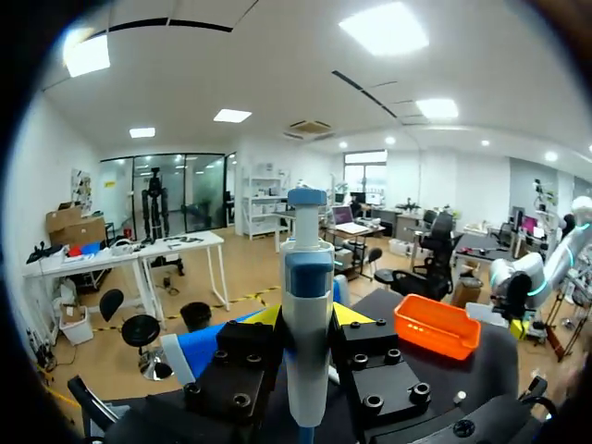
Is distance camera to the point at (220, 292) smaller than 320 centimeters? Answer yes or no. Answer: Yes
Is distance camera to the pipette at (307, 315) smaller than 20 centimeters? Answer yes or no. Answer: Yes
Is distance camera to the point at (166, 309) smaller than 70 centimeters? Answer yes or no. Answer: No
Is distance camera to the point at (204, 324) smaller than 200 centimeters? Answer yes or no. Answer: Yes
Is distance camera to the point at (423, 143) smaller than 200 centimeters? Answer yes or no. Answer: No
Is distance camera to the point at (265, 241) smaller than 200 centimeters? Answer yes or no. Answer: No
